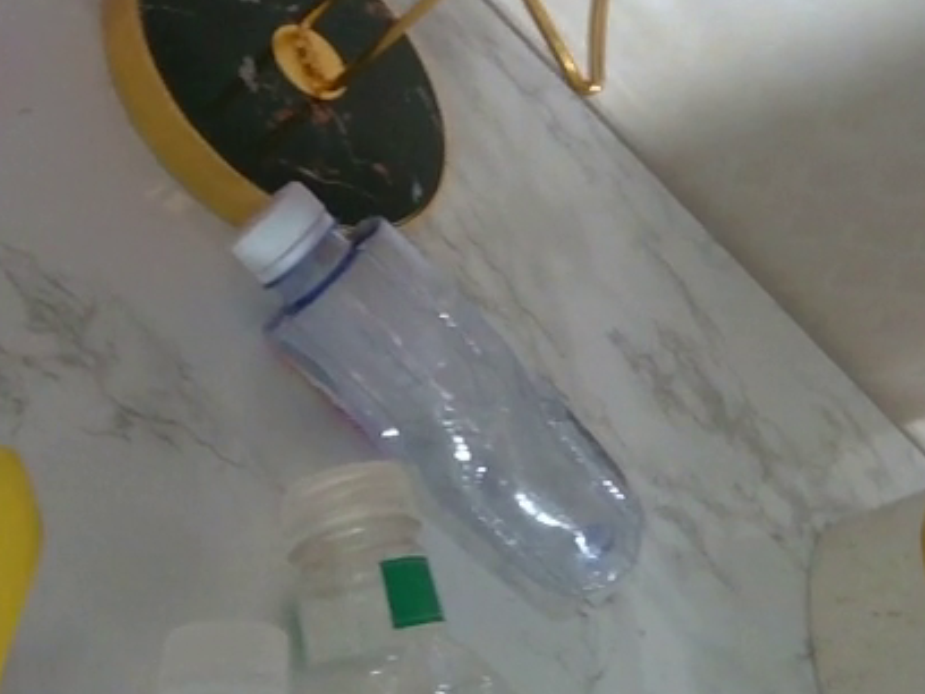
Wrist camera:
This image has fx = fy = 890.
Q: In this image, should the gripper shift left or right to widen the gap between itself and the green label?
A: right
Q: Along the camera's axes, how far is it from the green label at (411, 588) to the white cap at (279, 237) in each of left/right, up/down and forward/back? [cm] Count right and up and forward as positive.
A: -4.3, +9.8, +3.1
